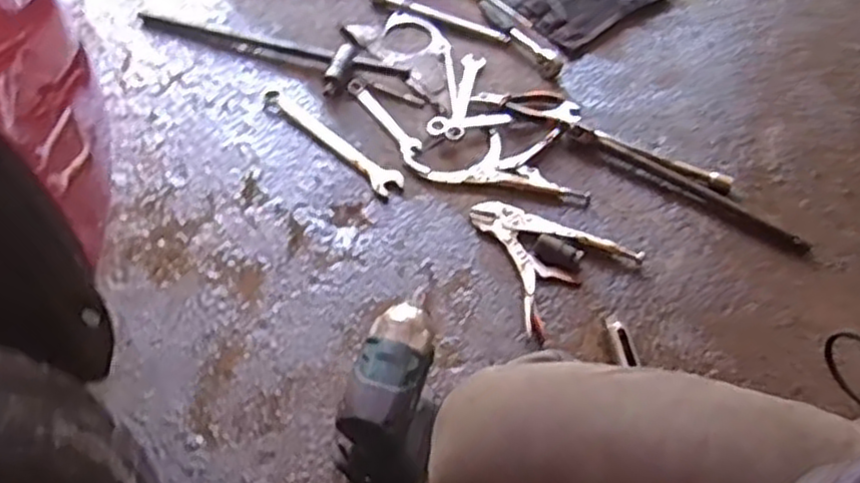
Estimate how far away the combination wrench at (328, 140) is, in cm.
107.6
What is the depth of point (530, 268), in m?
0.970
